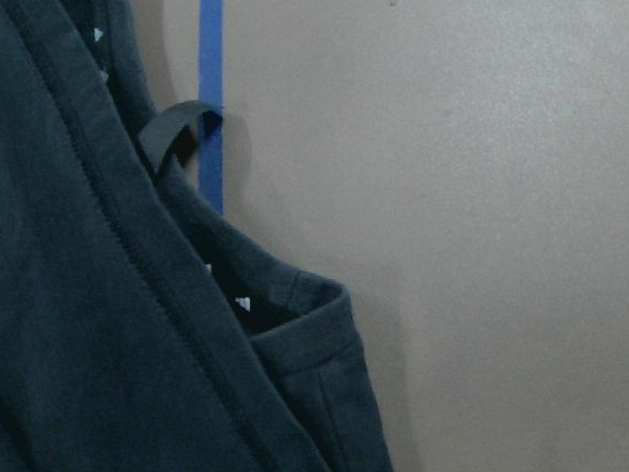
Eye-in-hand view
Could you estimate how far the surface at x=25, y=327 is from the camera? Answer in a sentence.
The image puts the surface at x=25, y=327 at a depth of 7.2 inches.

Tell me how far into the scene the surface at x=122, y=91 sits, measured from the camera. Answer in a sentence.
The camera is separated from the surface at x=122, y=91 by 8.1 inches.

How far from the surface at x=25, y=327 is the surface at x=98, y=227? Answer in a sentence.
The straight-line distance between the surface at x=98, y=227 and the surface at x=25, y=327 is 1.7 inches.

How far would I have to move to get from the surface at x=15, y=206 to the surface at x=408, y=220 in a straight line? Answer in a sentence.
A straight line from the surface at x=15, y=206 to the surface at x=408, y=220 would be 5.7 inches long.

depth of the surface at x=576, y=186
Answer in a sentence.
The distance between the camera and the surface at x=576, y=186 comes out to 6.9 inches.

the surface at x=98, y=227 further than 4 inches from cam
yep

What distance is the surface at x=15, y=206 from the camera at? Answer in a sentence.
In this image, the depth of the surface at x=15, y=206 is roughly 7.6 inches.

